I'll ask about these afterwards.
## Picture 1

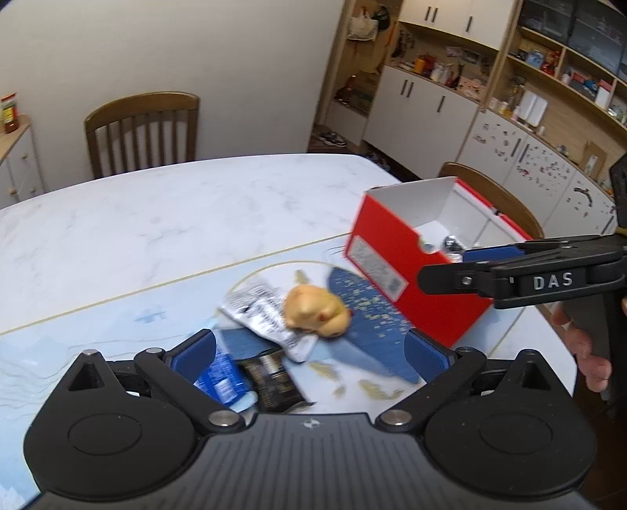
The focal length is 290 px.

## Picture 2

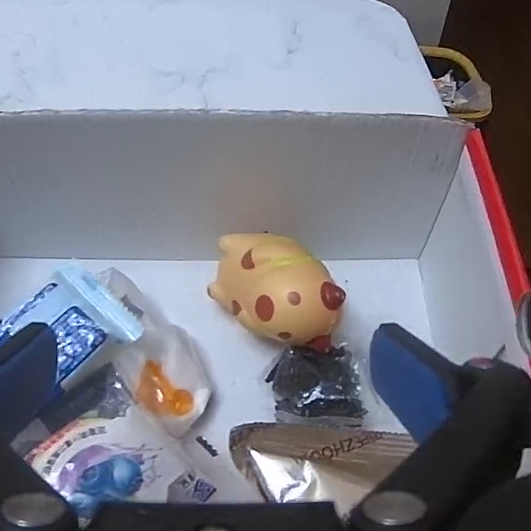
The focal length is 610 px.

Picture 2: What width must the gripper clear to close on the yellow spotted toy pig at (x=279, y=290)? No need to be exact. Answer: about 5cm
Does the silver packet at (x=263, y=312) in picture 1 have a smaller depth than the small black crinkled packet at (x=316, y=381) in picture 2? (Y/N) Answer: N
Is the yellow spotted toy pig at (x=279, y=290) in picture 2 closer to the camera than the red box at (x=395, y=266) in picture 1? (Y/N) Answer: Y
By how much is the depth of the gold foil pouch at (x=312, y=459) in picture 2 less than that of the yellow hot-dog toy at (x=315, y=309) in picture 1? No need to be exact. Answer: 5cm
